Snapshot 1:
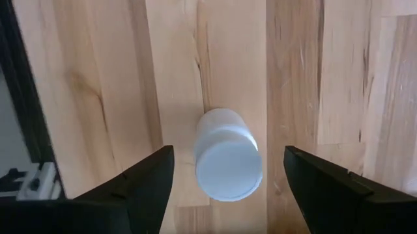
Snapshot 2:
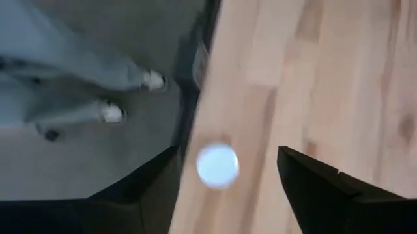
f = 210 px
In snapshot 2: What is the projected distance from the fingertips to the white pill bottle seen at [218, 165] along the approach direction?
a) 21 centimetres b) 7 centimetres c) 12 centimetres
b) 7 centimetres
